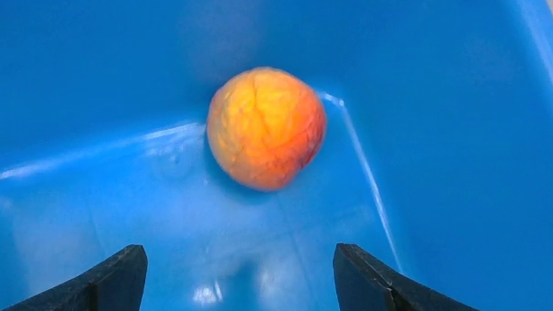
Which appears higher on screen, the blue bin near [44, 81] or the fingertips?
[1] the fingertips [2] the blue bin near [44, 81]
[2]
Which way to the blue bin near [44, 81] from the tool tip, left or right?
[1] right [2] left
[2]
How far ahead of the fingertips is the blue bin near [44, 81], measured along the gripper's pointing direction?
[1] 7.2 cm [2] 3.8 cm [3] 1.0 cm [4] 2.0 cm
[1]
